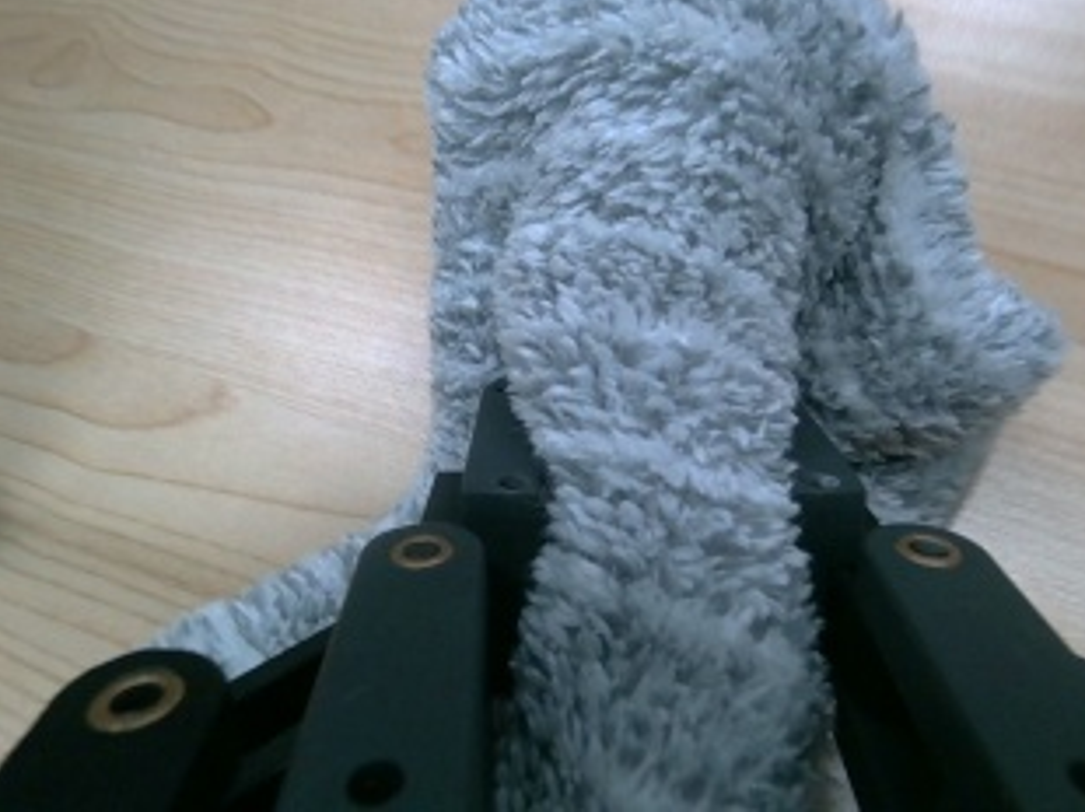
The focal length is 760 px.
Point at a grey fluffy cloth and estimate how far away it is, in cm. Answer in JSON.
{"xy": [708, 253], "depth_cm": 7.7}
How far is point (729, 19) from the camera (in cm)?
8.1
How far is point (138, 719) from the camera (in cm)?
5.5
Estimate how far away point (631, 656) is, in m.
0.072
